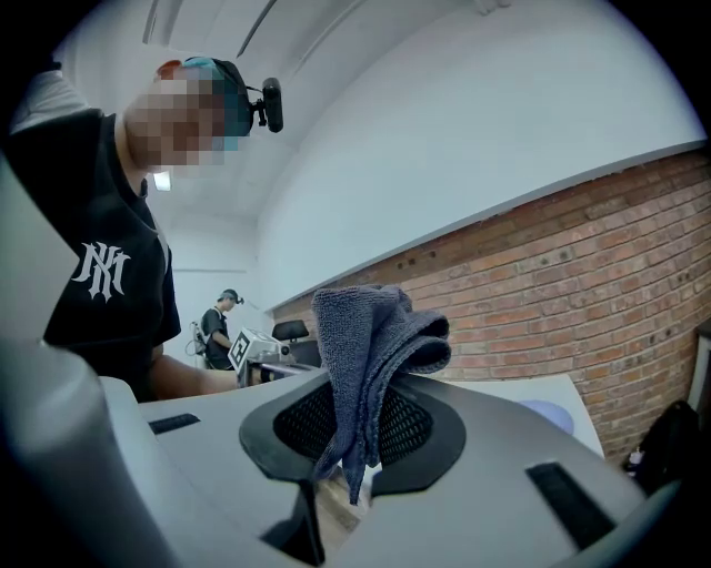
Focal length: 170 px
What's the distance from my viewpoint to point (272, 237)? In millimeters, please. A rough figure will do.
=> The camera is 1910 mm from point (272, 237).
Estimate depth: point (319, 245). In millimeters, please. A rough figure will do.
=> The camera is 1179 mm from point (319, 245).
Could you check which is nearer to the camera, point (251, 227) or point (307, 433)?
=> Point (307, 433), by the look of it.
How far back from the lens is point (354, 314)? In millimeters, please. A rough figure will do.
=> Its depth is about 83 mm.
